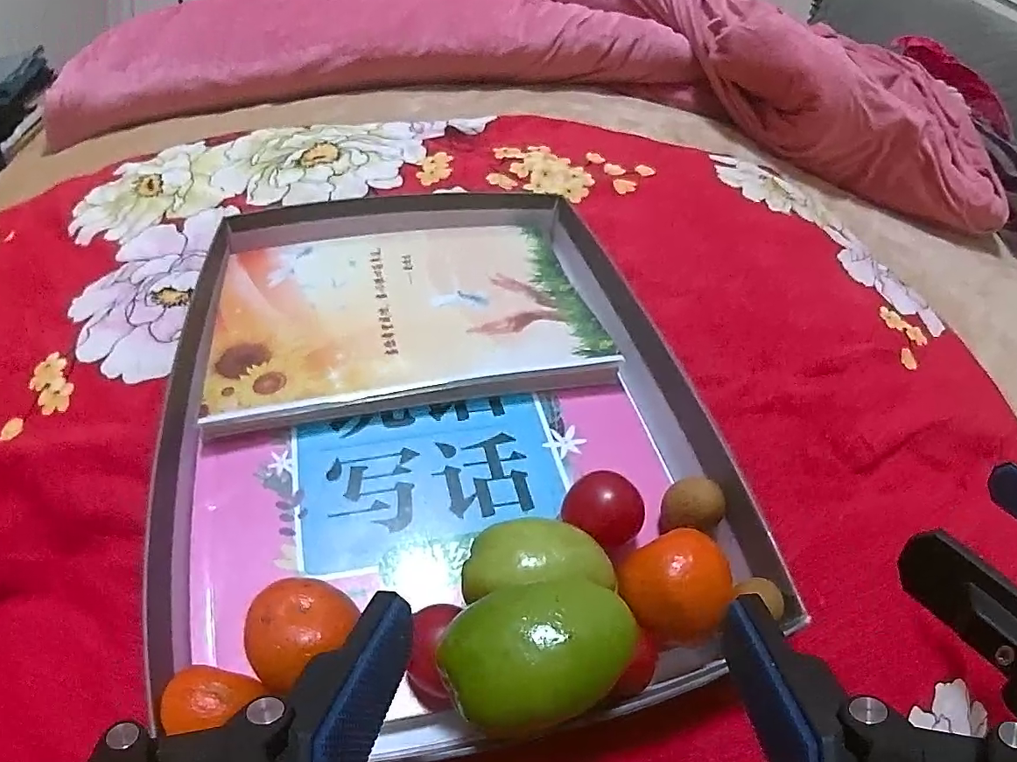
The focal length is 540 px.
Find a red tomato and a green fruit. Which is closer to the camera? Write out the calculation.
Red tomato: pixel (606, 506), depth ≈ 19.7 cm
Green fruit: pixel (532, 656), depth ≈ 12.9 cm
Compare the depths: 12.9 < 19.7
Closer to the camera: green fruit
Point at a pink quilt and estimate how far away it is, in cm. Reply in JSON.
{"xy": [644, 24], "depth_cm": 57.8}
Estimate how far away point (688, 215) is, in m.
0.38
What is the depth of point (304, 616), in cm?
14.0
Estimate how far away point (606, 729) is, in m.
0.17
